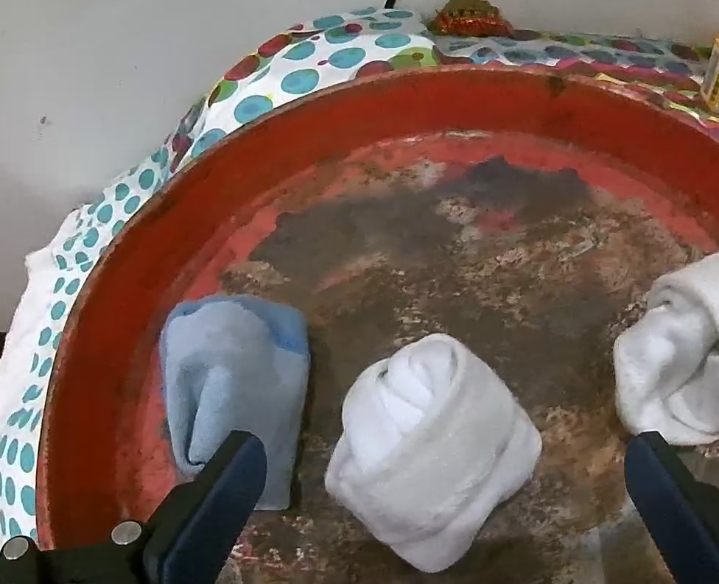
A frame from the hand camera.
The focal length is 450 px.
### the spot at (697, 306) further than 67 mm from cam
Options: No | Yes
Yes

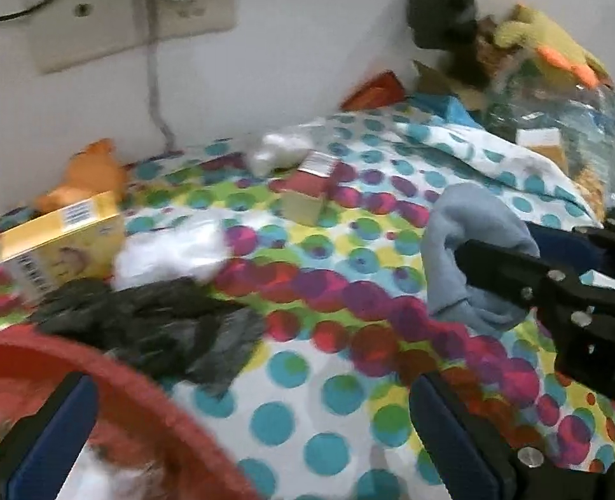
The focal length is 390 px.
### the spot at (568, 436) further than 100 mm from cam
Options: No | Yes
Yes

